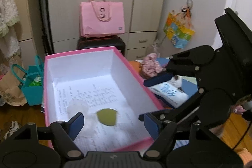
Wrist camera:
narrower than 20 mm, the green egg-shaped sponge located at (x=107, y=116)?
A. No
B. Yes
A
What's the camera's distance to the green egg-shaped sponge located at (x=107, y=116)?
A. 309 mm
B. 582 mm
A
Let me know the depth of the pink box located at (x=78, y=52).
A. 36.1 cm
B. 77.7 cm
A
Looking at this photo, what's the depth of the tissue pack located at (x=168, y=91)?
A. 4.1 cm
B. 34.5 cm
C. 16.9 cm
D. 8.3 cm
B
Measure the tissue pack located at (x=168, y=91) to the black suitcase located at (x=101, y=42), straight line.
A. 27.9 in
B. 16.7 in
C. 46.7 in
A
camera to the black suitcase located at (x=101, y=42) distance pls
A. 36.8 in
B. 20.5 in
A
